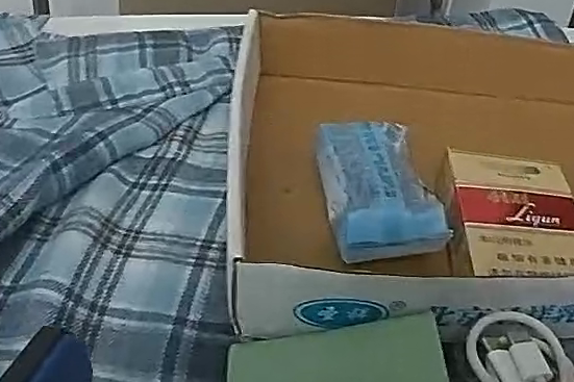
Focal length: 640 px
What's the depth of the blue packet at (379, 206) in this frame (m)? It's roughly 0.239 metres from the lens.
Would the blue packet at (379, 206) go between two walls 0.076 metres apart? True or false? True
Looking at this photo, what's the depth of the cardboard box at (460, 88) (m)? 0.375 metres from the camera.
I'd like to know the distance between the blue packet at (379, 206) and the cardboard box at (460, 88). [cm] Close to 15.6 centimetres.
